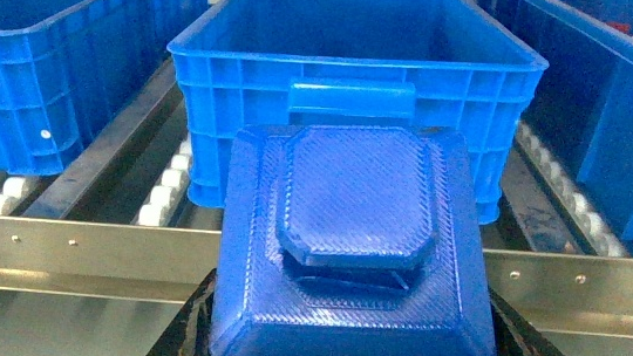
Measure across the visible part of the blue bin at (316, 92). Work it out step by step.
Real size ≈ 30.1 cm
Endpoints: (181, 85), (525, 105)
Apparent size = √((525 − 181)² + (105 − 85)²) = 345 px
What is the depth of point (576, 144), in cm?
54.0
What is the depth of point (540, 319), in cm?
46.1
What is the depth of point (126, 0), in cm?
70.3
